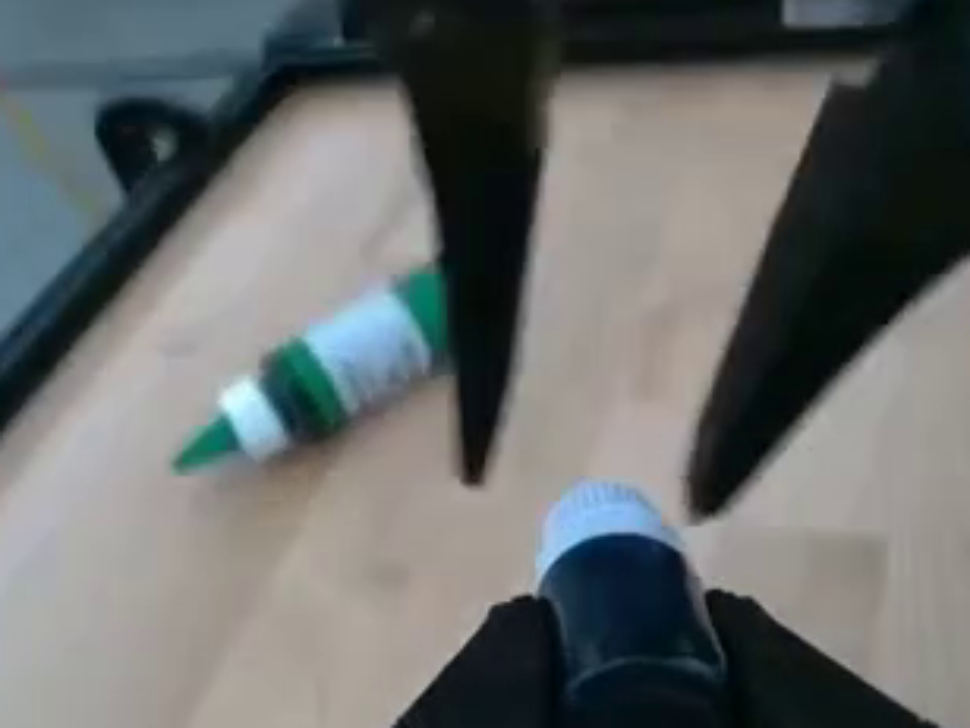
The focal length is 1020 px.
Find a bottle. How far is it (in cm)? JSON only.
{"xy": [366, 354], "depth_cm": 36.2}
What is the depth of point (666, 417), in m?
0.345
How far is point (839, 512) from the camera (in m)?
0.302
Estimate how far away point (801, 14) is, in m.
0.479
